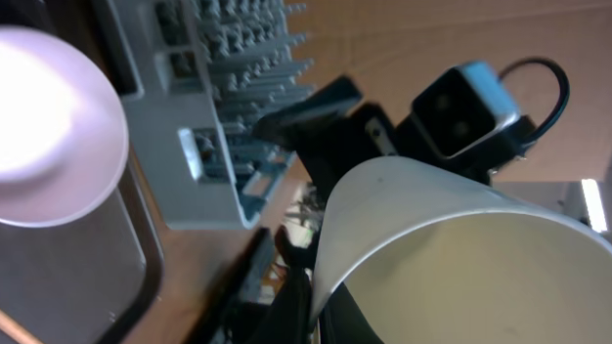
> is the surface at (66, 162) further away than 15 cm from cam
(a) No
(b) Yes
(b)
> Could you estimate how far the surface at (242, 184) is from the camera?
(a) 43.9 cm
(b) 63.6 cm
(a)
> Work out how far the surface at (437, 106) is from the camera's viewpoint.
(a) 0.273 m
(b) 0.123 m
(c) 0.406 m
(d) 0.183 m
(d)
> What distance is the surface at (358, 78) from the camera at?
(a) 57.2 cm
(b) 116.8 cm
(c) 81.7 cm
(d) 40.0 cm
(c)
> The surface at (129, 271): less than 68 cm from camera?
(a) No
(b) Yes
(b)
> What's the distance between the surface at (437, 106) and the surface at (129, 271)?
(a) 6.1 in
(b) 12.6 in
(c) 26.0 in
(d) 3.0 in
(b)
